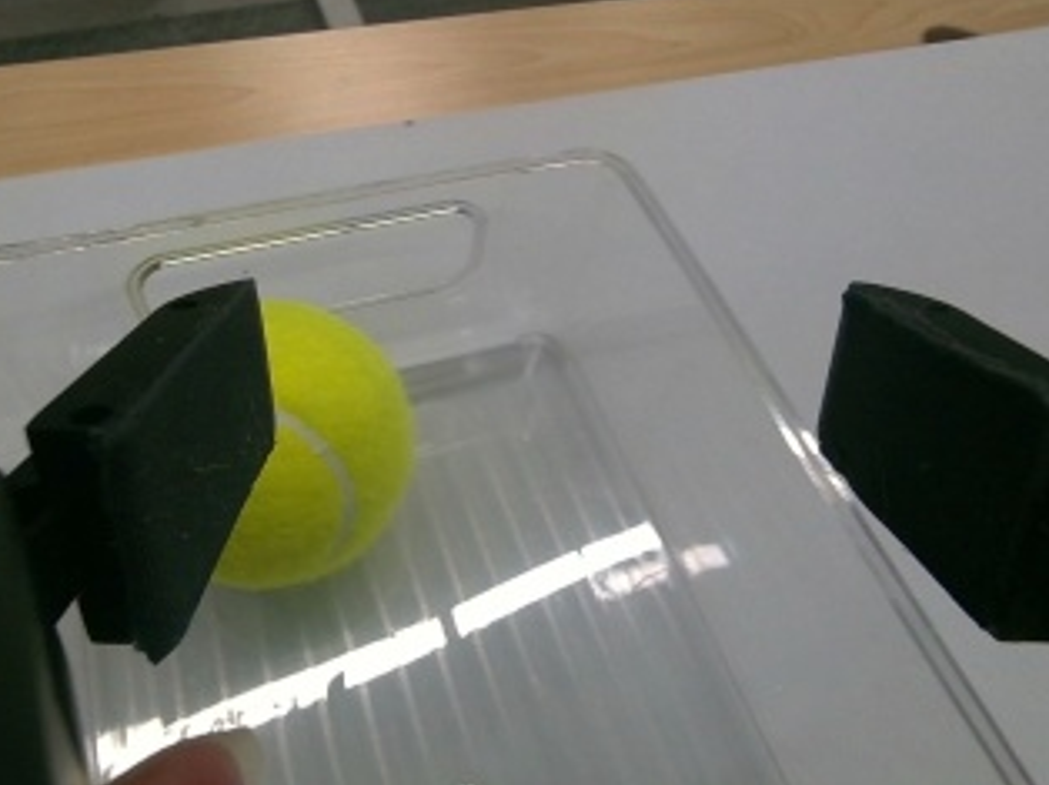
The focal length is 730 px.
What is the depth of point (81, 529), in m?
0.071
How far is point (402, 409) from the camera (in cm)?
16.3
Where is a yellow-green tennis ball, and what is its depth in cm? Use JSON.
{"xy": [332, 482], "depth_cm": 15.1}
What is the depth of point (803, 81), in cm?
34.7
